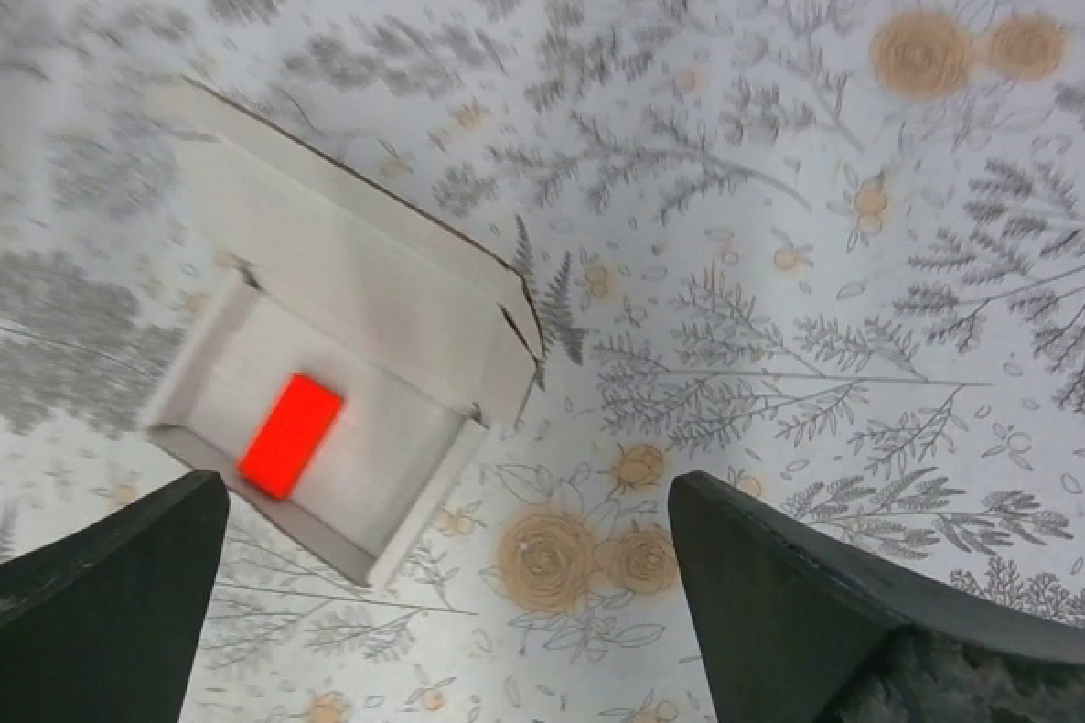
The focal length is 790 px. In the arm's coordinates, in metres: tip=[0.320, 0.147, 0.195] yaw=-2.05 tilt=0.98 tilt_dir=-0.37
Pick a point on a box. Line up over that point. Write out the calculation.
Box: pixel (365, 301)
Going straight down, the gripper lands at: (523, 475)
Error right in the image ≈ -0.057 m
Error up in the image ≈ 0.068 m
Image right, in the arm's axes = (cos(yaw), sin(yaw)) = (cos(-2.05), sin(-2.05)) = (-0.461, -0.887)
Image up, in the arm's axes = (-sin(yaw), cos(yaw)) = (0.887, -0.461)
Move = error right × image right + error up × image up = -0.057 × (-0.461, -0.887) + 0.068 × (0.887, -0.461) = (0.087, 0.019) m
Goal = tip + move = (0.320, 0.147) + (0.087, 0.019) = (0.407, 0.166) m
Length of the move = √(0.087² + 0.019²) = 0.089 m
Lined up before the move (within 0.02 m)? 0.089 ≥ 0.02, so no
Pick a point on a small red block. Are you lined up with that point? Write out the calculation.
Small red block: pixel (299, 420)
Going straight down, the gripper lands at: (523, 475)
Error right in the image ≈ -0.096 m
Error up in the image ≈ 0.024 m
Image right, in the arm's axes = (cos(yaw), sin(yaw)) = (cos(-2.05), sin(-2.05)) = (-0.461, -0.887)
Image up, in the arm's axes = (-sin(yaw), cos(yaw)) = (0.887, -0.461)
Move = error right × image right + error up × image up = -0.096 × (-0.461, -0.887) + 0.024 × (0.887, -0.461) = (0.066, 0.074) m
Goal = tip + move = (0.320, 0.147) + (0.066, 0.074) = (0.386, 0.221) m
Length of the move = √(0.066² + 0.074²) = 0.099 m
Lined up (within 0.02 m)? 0.099 ≥ 0.02, so no
